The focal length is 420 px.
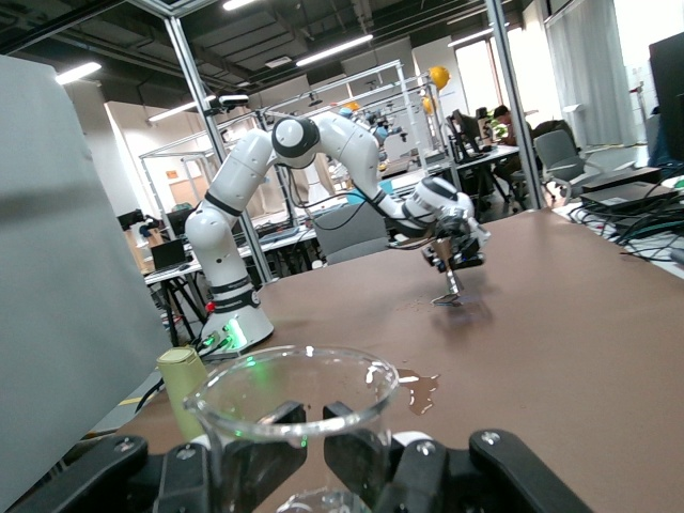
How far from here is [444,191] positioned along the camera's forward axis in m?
1.04

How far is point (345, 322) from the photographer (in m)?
1.11

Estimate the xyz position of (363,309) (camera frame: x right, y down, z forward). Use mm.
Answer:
(54, 144, 1162)

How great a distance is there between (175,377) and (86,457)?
0.49m

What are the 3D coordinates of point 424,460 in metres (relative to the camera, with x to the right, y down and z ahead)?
(0.021, 0.052, 0.107)

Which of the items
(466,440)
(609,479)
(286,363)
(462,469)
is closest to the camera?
(462,469)

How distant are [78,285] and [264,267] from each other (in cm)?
72.7

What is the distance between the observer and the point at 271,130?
1.06 meters

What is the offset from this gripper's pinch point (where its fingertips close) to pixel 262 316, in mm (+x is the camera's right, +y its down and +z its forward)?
(-220, 106, 1000)

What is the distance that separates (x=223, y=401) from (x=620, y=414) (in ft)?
1.90

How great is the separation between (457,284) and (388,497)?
1.02 meters

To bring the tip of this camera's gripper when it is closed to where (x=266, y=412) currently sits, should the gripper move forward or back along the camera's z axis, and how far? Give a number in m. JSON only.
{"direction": "back", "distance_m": 0.023}

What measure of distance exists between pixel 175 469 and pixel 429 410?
1.990 feet

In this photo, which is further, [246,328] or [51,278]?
[51,278]

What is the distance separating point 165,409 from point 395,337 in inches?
21.62

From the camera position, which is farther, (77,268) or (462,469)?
(77,268)

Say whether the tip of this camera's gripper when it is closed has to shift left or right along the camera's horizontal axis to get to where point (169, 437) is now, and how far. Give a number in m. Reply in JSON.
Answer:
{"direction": "left", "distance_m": 0.335}

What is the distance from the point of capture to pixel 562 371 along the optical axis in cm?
64.0

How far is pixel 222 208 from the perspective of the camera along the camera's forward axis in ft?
3.50

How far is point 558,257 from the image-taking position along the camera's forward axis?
1.08m

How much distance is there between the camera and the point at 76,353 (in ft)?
5.01

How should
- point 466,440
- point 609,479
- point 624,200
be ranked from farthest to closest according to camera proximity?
point 624,200, point 466,440, point 609,479

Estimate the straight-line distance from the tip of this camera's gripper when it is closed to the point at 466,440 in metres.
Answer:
0.48

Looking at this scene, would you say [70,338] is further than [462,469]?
Yes

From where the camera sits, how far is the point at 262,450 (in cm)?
10.1

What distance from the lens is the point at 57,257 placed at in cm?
154.9

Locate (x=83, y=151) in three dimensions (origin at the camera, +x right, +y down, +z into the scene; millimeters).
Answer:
(-1164, -477, 1831)
